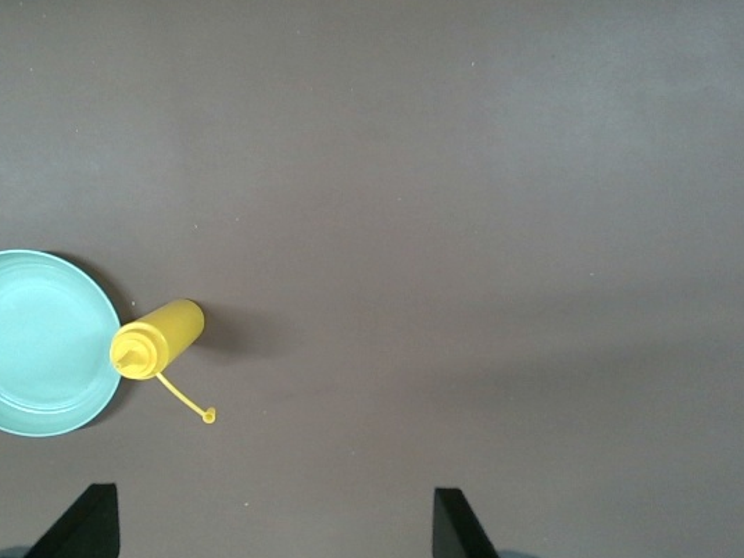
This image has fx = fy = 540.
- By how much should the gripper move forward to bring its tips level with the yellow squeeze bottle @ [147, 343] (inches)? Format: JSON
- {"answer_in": 10.1}
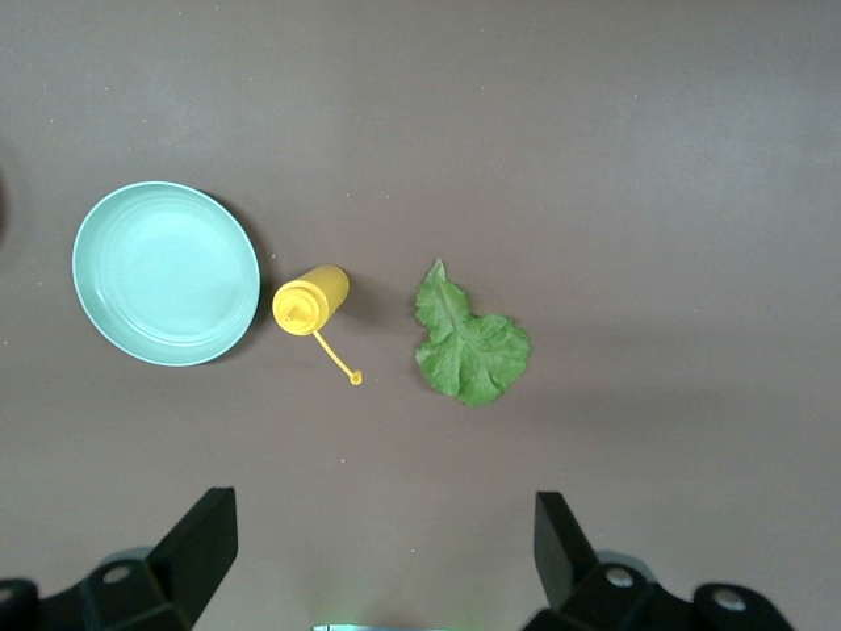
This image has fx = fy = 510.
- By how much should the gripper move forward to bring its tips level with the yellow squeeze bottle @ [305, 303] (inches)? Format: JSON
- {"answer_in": 10.2}
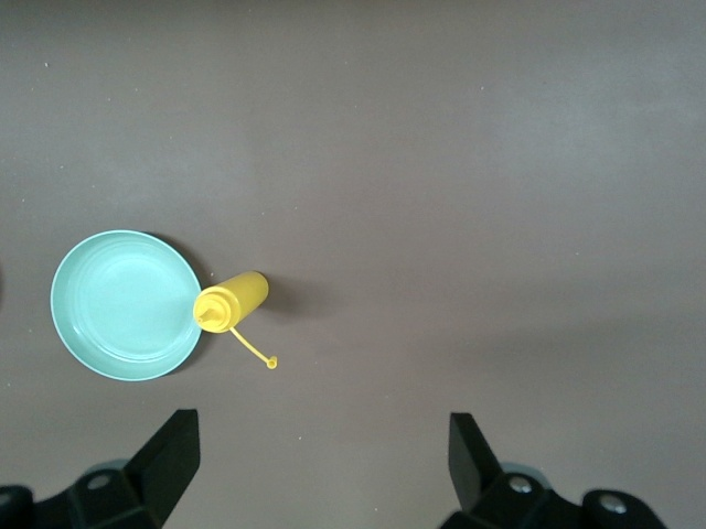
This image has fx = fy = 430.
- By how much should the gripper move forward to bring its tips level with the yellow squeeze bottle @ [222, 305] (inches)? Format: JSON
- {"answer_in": 9.9}
